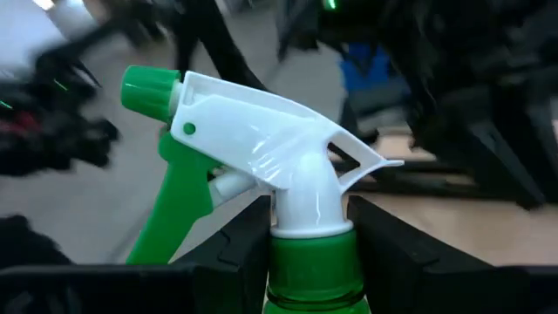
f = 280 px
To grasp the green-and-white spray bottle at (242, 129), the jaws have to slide left.
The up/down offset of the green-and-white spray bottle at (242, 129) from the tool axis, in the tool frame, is 3 cm up.
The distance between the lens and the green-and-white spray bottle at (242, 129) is 9 cm.
